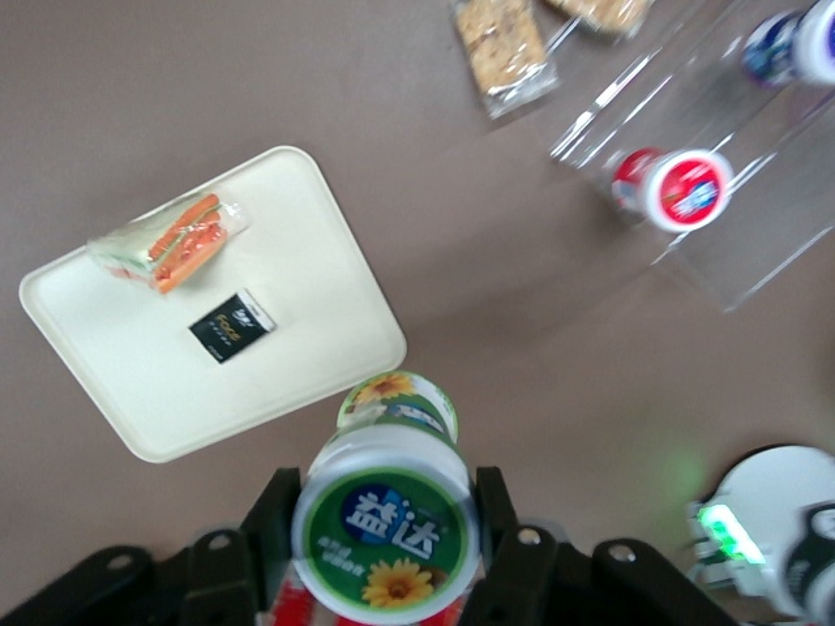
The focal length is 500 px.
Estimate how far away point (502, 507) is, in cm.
12.2
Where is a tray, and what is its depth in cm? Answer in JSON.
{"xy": [120, 335], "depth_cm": 58.2}
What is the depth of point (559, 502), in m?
0.637
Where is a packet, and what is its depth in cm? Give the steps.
Position in the image: (514, 72)
Endpoints: (469, 61), (539, 35)
Size in the image = √((539 - 469)² + (61 - 35)²) = 75 px
Real size ≈ 6.2 cm
Depth = focal length · real size / size in the image = 500 · 6.2 / 75 = 41.3 cm
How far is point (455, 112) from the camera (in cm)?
48.9
